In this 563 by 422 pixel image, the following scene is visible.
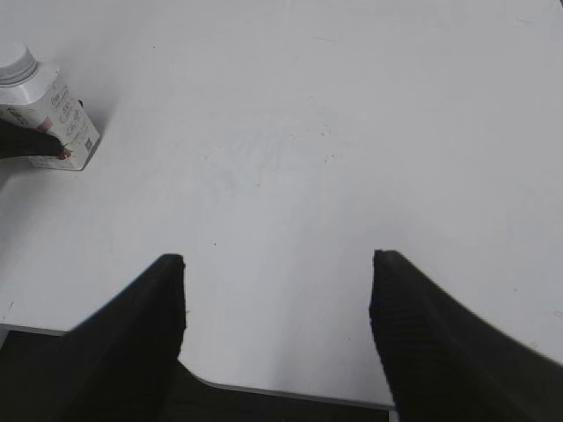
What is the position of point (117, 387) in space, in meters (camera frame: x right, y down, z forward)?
(-0.028, 0.033, 0.075)

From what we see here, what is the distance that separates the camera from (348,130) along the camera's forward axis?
18.33 inches

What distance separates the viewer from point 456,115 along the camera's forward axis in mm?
470

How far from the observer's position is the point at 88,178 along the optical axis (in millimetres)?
443

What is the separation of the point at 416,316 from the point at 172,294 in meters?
0.057

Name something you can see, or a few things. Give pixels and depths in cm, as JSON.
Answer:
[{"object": "bottle", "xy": [49, 113], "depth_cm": 39.5}]

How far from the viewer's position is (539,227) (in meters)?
0.383

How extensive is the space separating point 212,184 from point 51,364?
1.190ft

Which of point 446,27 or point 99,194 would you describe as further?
point 446,27

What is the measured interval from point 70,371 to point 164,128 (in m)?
0.436

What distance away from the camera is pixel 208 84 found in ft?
1.715

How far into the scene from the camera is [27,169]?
0.454 m

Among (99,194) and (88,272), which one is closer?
(88,272)

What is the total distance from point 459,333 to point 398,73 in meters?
0.482

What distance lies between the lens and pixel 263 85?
1.698ft

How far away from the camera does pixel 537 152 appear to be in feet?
1.423

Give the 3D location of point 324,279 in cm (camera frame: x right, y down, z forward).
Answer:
(3.4, 7.1, 36.3)

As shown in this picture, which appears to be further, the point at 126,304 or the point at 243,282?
the point at 243,282
